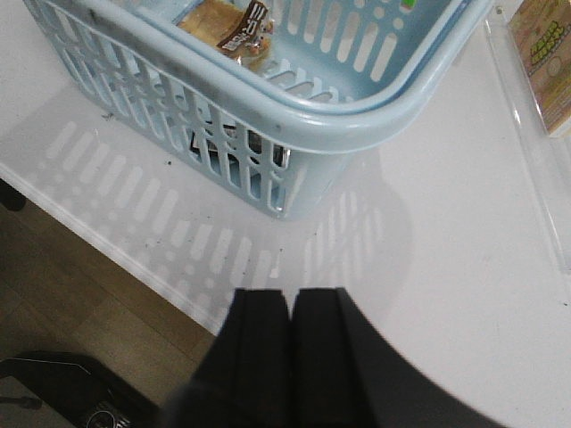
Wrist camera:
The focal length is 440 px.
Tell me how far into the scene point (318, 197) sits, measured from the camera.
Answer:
around 13.2 in
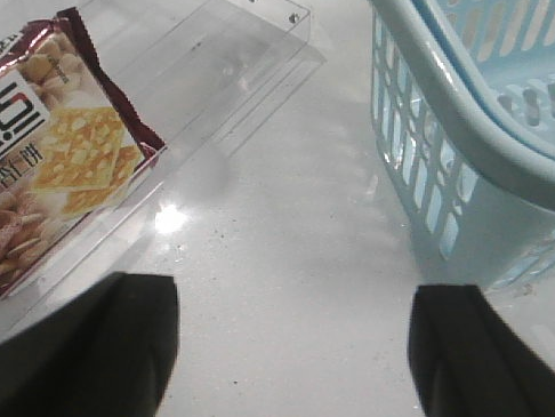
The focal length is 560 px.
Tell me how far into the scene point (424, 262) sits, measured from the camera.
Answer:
around 14.8 in
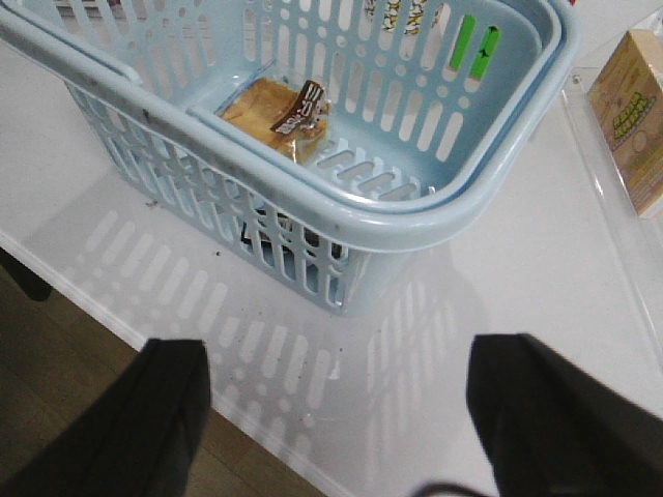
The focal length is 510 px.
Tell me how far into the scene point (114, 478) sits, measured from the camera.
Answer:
around 2.7 in
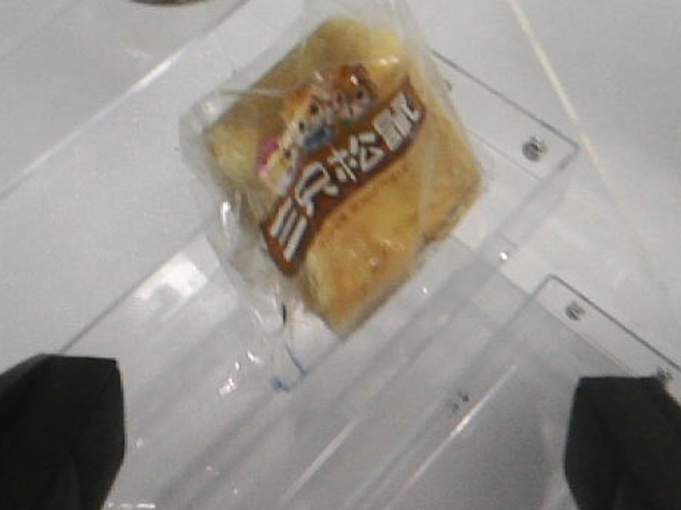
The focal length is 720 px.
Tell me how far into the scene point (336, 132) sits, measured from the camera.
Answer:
around 8.1 in
